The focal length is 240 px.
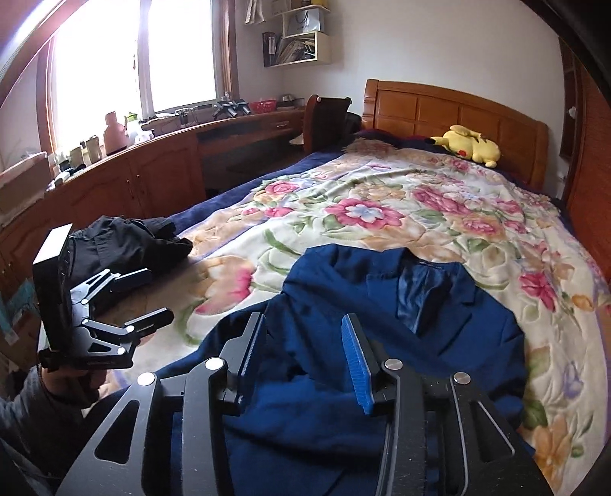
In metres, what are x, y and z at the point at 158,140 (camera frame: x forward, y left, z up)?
(0.921, 0.720, 0.601)

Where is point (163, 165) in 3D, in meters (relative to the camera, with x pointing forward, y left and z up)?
(1.008, 0.720, 0.494)

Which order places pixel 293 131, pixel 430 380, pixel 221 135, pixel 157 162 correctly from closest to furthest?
pixel 430 380
pixel 157 162
pixel 221 135
pixel 293 131

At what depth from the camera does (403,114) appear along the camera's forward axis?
134.8 cm

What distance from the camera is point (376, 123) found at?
1.496m

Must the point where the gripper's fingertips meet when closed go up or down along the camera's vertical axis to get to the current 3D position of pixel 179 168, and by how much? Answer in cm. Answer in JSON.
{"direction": "up", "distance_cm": 53.3}

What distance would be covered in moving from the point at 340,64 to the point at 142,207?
1.765 m

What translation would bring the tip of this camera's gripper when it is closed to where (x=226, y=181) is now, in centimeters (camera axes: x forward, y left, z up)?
(133.8, 51.1, 56.8)

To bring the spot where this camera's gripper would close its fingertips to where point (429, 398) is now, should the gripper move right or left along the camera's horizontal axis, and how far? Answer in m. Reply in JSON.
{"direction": "right", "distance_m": 0.041}

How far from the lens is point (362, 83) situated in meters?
1.451

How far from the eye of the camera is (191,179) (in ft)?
3.872

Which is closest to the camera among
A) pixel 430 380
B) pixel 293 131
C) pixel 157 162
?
pixel 430 380

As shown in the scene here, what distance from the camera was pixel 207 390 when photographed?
2.51 inches

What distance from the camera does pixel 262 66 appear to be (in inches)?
62.34

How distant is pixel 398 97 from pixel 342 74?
20.76 inches

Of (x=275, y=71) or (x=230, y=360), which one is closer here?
(x=230, y=360)

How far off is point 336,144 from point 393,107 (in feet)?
1.839

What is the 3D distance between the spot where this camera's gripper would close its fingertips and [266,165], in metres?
1.493

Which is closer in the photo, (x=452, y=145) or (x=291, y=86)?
(x=452, y=145)

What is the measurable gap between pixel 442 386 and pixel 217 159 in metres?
1.599

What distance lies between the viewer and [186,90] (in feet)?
4.279

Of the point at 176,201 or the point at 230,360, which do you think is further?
the point at 176,201

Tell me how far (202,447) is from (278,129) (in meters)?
1.826

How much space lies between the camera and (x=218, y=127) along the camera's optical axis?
3.850ft

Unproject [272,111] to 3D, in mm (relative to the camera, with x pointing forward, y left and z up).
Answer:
(1657, 258, 1211)

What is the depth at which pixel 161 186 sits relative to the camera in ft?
3.447

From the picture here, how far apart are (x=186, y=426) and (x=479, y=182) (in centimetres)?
136.2
